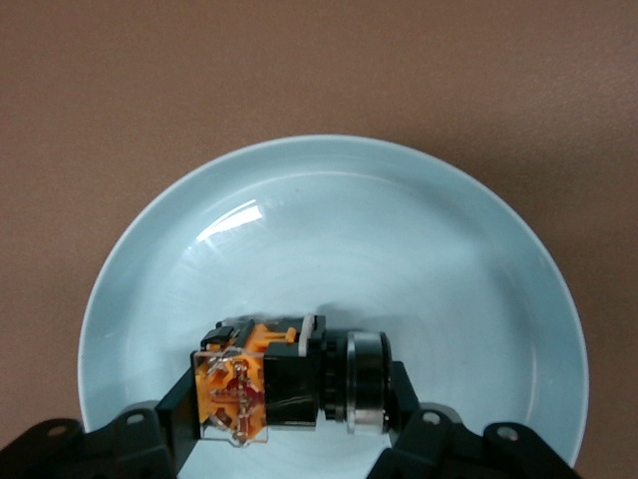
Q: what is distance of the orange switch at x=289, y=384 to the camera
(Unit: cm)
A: 12.4 cm
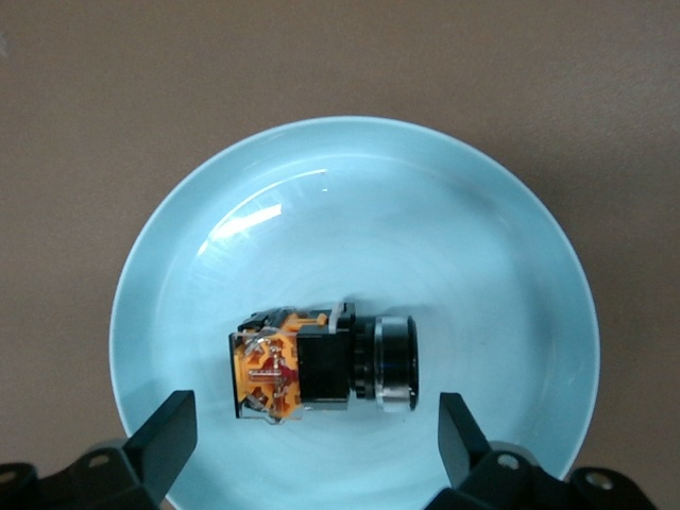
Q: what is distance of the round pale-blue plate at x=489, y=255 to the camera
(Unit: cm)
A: 15.8 cm
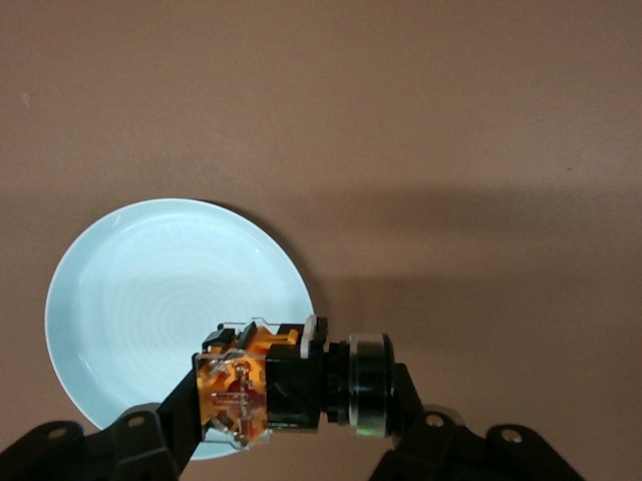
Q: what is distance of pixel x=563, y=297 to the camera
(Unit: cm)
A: 27.0 cm
